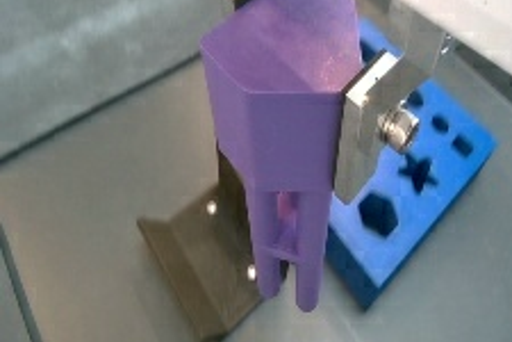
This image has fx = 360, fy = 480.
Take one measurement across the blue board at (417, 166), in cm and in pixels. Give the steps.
True size: about 22.8 cm
Edges: (335, 270), (463, 110)
Apparent size = sqrt((463 - 335)^2 + (270 - 110)^2) = 205 px
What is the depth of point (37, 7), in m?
0.42
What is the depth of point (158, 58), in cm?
49.1
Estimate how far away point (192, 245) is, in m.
0.38
